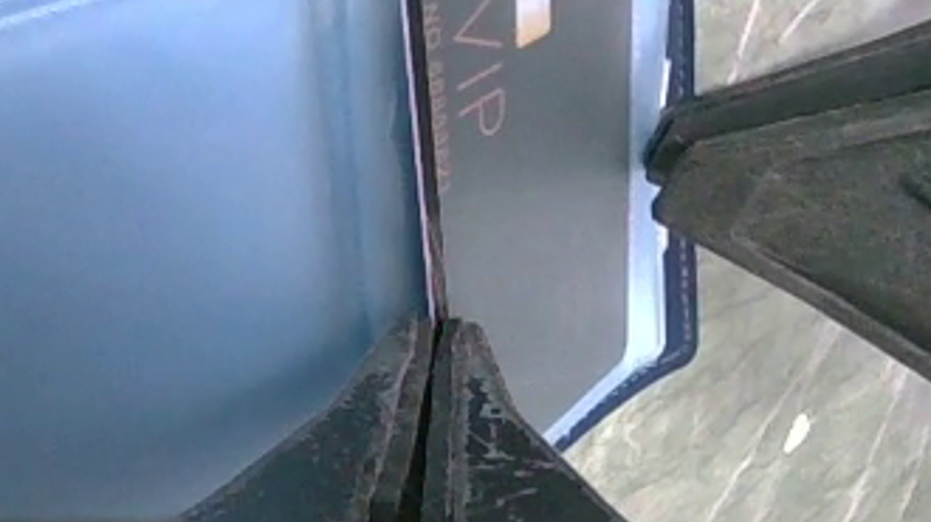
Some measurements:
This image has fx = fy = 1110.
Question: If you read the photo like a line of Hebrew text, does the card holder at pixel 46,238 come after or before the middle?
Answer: after

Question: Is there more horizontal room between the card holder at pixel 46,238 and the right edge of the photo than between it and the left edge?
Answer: yes

